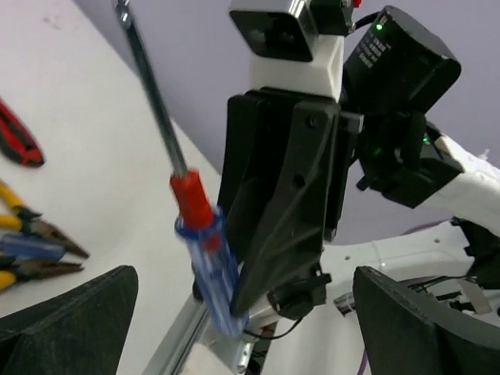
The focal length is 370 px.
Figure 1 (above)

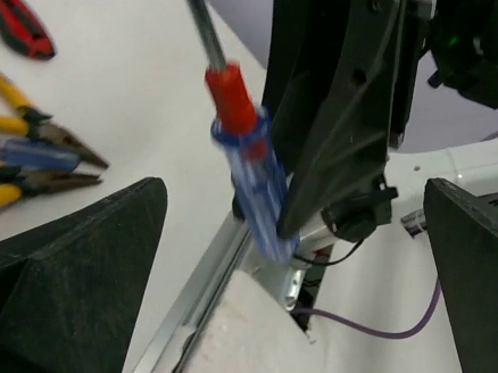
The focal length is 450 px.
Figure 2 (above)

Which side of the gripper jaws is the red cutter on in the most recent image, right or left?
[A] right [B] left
[B] left
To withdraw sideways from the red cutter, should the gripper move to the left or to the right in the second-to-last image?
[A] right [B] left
[A] right
